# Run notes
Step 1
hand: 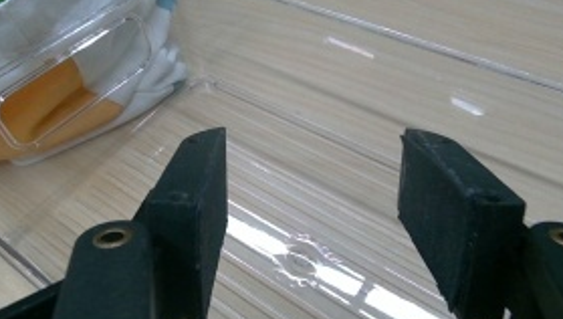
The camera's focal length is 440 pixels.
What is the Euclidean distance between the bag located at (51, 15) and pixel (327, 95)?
Straight line: 158 millimetres.
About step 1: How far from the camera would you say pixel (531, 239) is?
Roughly 69 millimetres from the viewpoint.
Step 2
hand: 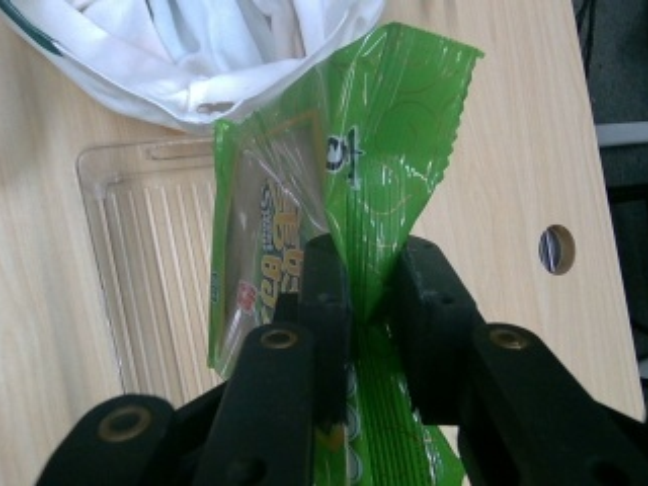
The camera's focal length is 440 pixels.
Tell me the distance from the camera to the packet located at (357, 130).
About 78 millimetres.
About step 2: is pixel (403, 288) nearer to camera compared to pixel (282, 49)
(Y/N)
Y
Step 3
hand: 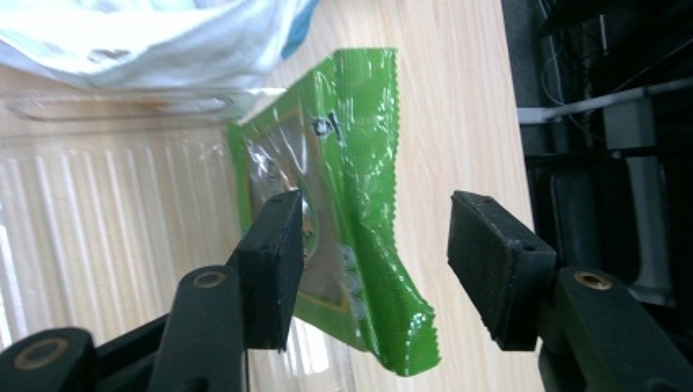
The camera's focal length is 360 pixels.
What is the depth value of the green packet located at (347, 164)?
124 millimetres from the camera.
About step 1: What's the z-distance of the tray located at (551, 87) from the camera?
Somewhere near 271 millimetres.
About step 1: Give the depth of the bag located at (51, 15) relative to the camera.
Its depth is about 188 millimetres.
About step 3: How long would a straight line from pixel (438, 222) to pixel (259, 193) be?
approx 202 millimetres
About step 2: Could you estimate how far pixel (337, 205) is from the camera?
About 81 millimetres.
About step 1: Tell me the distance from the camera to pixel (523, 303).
The camera is 71 millimetres from pixel (523, 303).
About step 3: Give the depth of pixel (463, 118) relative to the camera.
Maybe 368 millimetres.
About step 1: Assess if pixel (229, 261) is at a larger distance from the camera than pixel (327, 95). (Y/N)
N
